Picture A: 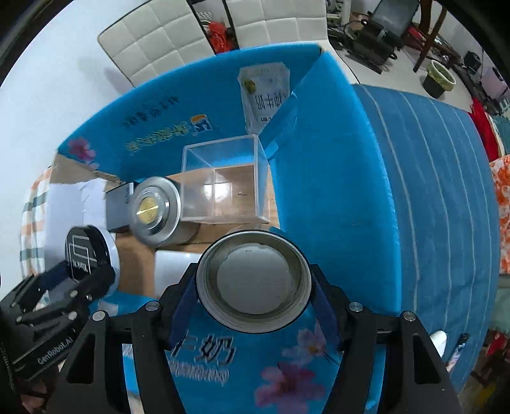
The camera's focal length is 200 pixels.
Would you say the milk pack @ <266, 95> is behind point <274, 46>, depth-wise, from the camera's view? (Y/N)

Y

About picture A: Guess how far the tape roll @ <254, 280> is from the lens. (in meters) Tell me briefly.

The camera is 0.103 meters from the tape roll @ <254, 280>.

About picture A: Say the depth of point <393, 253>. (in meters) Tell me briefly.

About 0.076 meters from the camera.

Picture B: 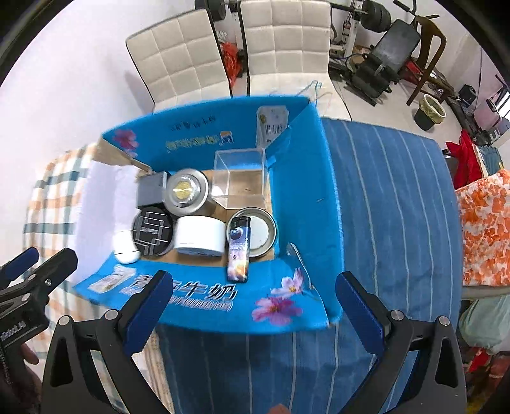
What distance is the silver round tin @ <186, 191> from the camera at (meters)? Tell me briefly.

Estimated at 0.258 meters.

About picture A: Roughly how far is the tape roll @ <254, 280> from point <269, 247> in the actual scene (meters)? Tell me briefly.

Estimated: 0.020 meters.

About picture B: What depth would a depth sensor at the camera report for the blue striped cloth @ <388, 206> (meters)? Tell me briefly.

That's 0.275 meters.

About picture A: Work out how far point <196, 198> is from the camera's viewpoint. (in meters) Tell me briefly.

I'd say 0.183 meters.

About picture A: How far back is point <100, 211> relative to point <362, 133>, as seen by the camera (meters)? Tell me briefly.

Roughly 0.127 meters.

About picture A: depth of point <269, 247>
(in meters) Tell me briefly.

0.107 meters or so.

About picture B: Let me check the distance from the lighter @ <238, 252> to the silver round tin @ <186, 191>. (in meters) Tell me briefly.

0.108 meters or so.

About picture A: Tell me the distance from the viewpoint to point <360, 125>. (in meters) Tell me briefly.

0.089 meters or so.

